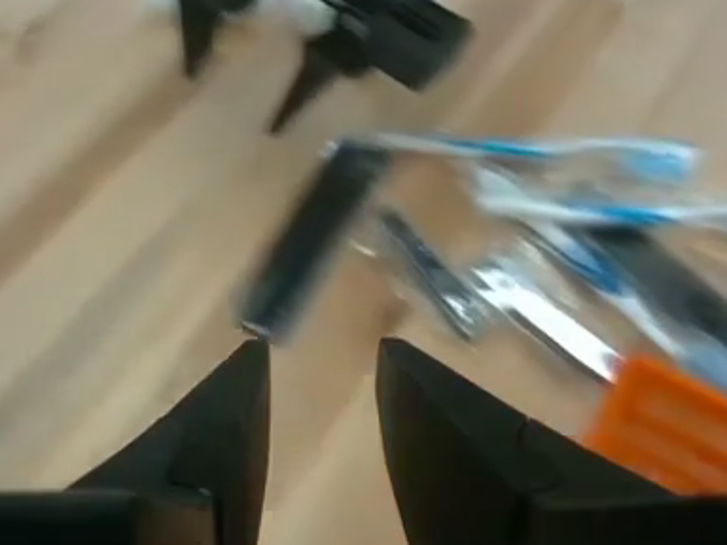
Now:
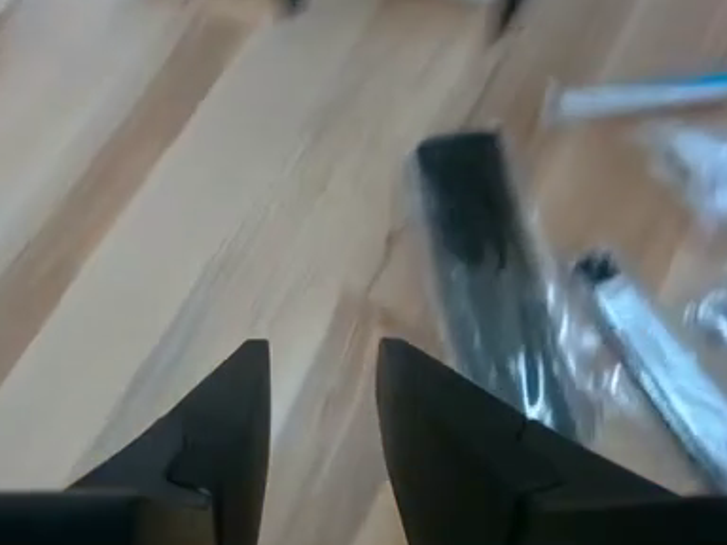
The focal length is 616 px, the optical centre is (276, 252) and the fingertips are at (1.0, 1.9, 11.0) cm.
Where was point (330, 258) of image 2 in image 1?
[260, 211]
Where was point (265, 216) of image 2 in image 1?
[223, 182]
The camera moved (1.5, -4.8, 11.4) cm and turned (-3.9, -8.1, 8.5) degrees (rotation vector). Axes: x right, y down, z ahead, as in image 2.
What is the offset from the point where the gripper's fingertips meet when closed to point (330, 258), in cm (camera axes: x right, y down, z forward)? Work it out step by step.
In image 1: (260, 211)
Lens distortion: small
With the camera's turn undone = (260, 211) rotated by (3.9, 8.1, -8.5) degrees = (338, 165)
Disparity in y = 165 - 258 = -93 px
Pixels from centre = 165 - 252 = -87 px
Depth = (focal length · move down - pixels from centre · move ahead) / disparity = (616 · (-4.8) - (-87) · 11.4) / (-93) = (-2956.8 - (-991.8)) / (-93) = -1965 / (-93) = 21.1 cm
Right of the camera = (x - centre x) · depth / focal length = (330 - 276) · 21.1 / 616 = 1.8 cm
Down from the camera = (y - centre y) · depth / focal length = (258 - 252) · 21.1 / 616 = 0.2 cm
From the fingertips = (right, down, depth) - fingertips = (1.8, 0.2, 21.1) - (1.0, 1.9, 11.0) = (0.8, -1.7, 10.1) cm
Between the fingers? no
